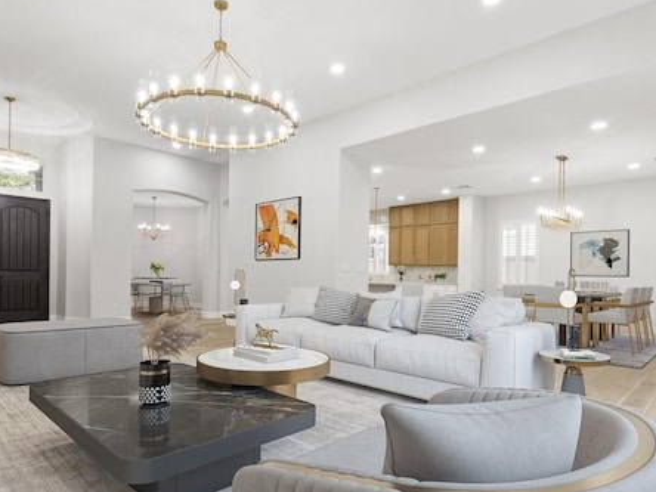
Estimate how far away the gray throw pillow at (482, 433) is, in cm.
87.8
